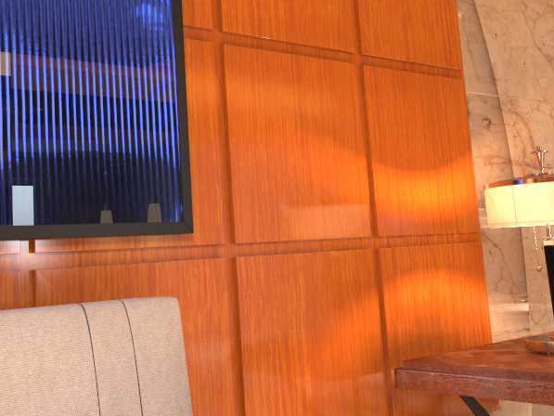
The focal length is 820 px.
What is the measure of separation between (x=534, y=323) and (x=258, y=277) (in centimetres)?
195

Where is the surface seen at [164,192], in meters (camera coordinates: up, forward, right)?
(0.05, 2.77, -0.38)

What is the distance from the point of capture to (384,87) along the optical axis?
12.1 ft

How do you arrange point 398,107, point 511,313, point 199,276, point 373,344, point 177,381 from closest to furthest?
point 177,381 < point 199,276 < point 373,344 < point 398,107 < point 511,313

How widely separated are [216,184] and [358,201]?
30.2 inches

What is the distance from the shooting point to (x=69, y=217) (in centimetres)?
251

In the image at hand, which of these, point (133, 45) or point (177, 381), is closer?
point (177, 381)

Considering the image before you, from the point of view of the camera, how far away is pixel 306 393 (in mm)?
3214

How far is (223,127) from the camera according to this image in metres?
3.06

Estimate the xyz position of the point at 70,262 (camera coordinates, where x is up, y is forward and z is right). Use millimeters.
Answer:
(-172, 2588, -650)

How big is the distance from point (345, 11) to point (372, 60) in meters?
0.27

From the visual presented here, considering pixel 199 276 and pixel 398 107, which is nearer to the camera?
pixel 199 276

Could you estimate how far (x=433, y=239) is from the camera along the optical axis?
3.88 m

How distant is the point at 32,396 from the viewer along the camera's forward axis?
2.13 meters

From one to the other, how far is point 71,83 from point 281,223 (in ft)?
3.39

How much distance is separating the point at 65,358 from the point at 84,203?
53cm

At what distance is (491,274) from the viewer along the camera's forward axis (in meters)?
4.20

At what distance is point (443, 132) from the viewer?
156 inches

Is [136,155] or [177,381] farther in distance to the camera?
[136,155]

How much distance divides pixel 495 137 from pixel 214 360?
84.8 inches

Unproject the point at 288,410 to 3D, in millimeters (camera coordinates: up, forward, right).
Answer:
(-741, 3143, 37)

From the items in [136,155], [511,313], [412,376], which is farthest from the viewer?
[511,313]

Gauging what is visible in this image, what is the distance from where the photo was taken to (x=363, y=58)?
3.65 m
